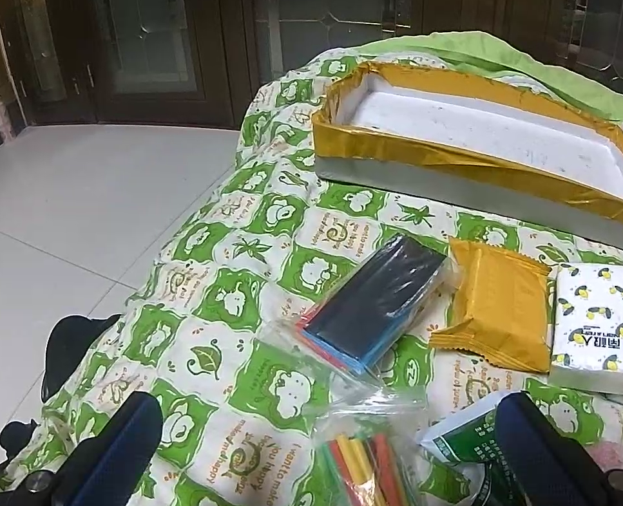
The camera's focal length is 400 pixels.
Operator: What distance is there between pixel column 42, row 57 and pixel column 66, row 84 in feet?
Robot: 0.8
Operator: What distance is there between pixel column 530, row 381 and pixel column 165, row 62 in feet?
Robot: 5.4
Operator: What distance is there between pixel column 277, row 33 and pixel column 191, row 20 in feet?
Robot: 1.2
